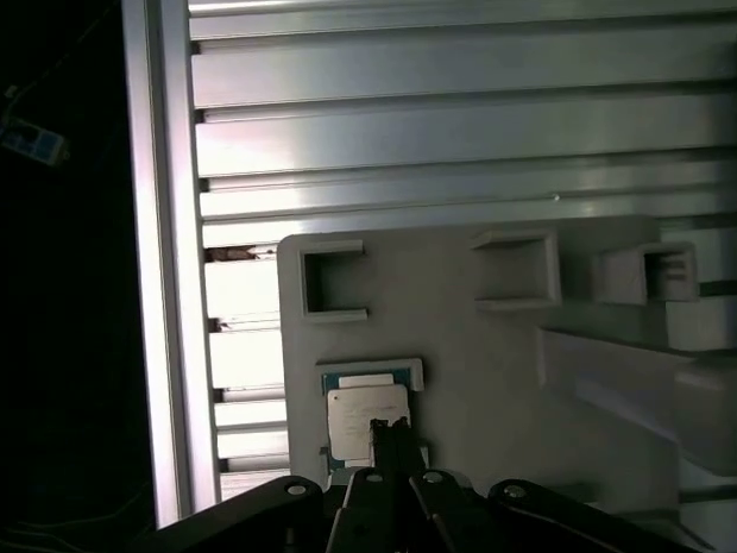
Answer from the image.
Question: Depth-wise, pixel (408,469) or the cpu @ (366,409): which comes first?
Answer: pixel (408,469)

Question: If I'm looking through this camera, how far away is the grey fixture plate @ (465,360), in millimeters?
Answer: about 262 mm

Question: What depth does the camera see pixel (723,299) at, in millimeters?
Answer: about 272 mm

Question: depth check: pixel (65,539) vs pixel (439,176), which is farther
Answer: pixel (65,539)

Question: how about pixel (151,365), is it farther than 540 mm from the camera
Answer: no

